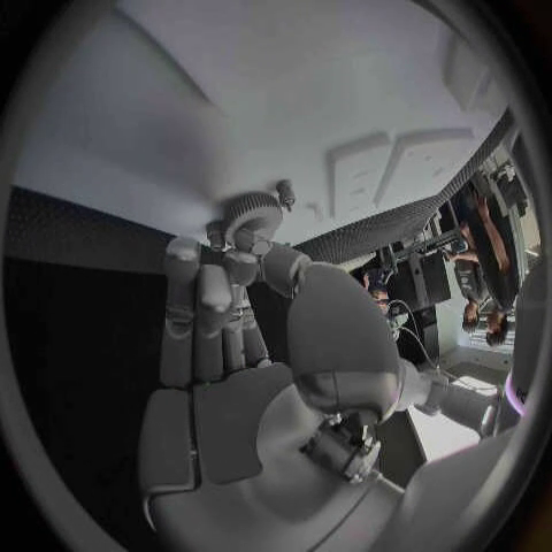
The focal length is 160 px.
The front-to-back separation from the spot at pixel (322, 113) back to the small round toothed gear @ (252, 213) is 5.4 centimetres.
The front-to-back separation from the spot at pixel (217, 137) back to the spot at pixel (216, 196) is 4.4 centimetres.
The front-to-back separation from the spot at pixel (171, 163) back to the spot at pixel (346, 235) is 23.2 centimetres.
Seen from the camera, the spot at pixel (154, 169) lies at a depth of 7.0 centimetres.
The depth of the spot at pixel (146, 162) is 6.3 centimetres.
